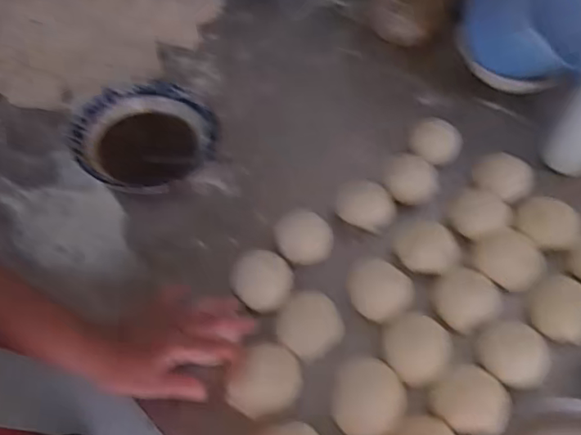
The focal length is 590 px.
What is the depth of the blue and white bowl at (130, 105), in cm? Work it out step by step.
Edges: (68, 136), (218, 136)
Physical size ≈ 18.8 cm
Size in the image = 218 − 68 = 150 px
Distance = focal length × physical size / size in the image = 590 × 18.8 / 150 = 73.9 cm
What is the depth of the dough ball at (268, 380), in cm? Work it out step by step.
Edges: (226, 380), (303, 380)
Physical size ≈ 7.7 cm
Size in the image = 303 − 226 = 77 px
Distance = focal length × physical size / size in the image = 590 × 7.7 / 77 = 59.0 cm
